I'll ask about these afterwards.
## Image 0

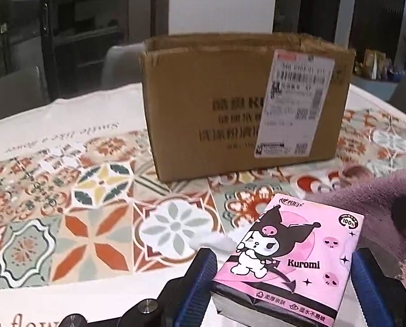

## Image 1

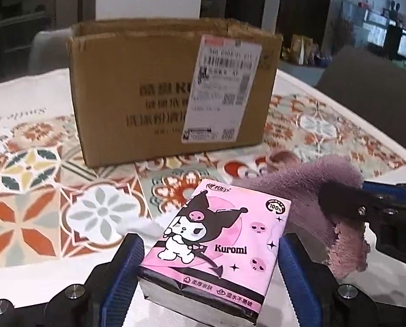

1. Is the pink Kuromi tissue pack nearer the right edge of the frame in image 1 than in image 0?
no
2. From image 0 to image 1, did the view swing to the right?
yes
